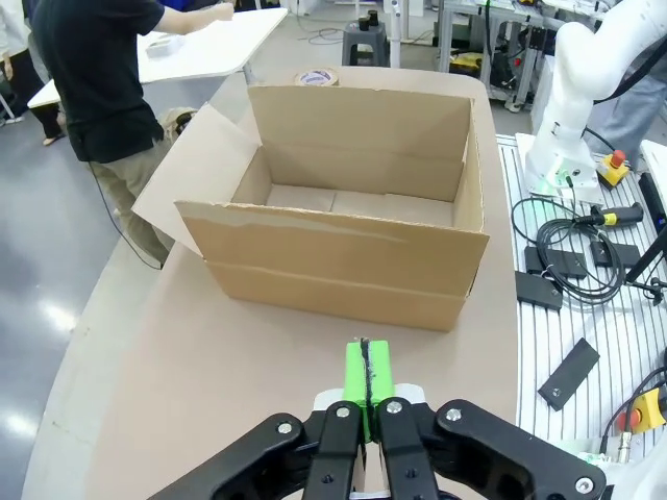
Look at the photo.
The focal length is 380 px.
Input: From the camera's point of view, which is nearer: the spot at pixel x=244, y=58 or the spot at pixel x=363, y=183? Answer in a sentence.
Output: The spot at pixel x=363, y=183 is nearer.
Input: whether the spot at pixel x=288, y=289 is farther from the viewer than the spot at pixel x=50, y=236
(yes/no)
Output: no
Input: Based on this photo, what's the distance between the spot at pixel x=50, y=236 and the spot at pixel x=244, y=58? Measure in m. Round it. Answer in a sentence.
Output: It comes to 1.83 metres.
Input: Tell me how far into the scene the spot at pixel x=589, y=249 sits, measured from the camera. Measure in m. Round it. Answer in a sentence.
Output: The spot at pixel x=589, y=249 sits about 0.74 metres away.
